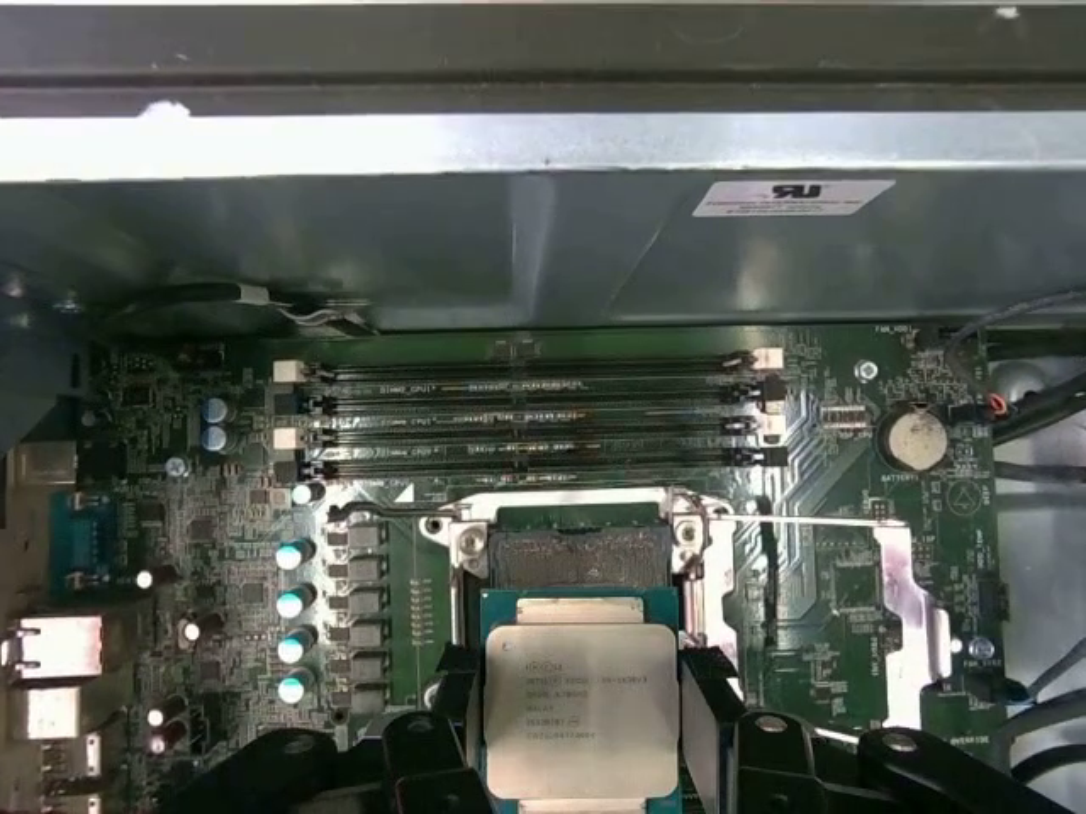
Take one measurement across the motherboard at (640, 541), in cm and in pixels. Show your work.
Physical span: about 30.7 cm
Endpoints: (48, 584), (994, 516)
Span in the image = sqrt((994 - 48)^2 + (584 - 516)^2) = 948 px
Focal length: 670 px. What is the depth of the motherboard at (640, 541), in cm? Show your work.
Depth = focal length * physical span / span in the image = 670 * 30.7 / 948 = 21.7 cm
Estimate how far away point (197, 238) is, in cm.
13.3
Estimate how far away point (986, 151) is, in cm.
7.7
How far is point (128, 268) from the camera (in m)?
0.15
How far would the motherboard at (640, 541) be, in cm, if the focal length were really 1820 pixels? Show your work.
Depth = focal length * physical span / span in the image = 1820 * 30.7 / 948 = 58.9 cm
